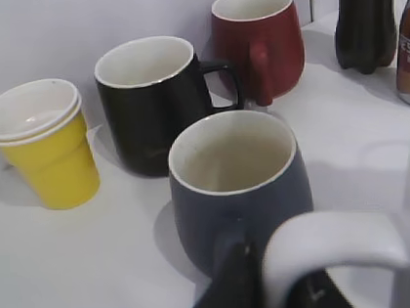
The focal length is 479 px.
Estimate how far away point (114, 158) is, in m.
0.433
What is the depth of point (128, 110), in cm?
36.8
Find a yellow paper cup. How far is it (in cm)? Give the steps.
Pixel: (40, 141)
Opposite edges: (9, 90), (98, 187)
Span in pixels = √((98 − 9)² + (187 − 90)²) = 132 px
Real span ≈ 10.0 cm
Distance = focal length × real span ÷ span in pixels = 479 × 10.0 ÷ 132 = 36.3 cm
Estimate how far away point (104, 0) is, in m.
0.430
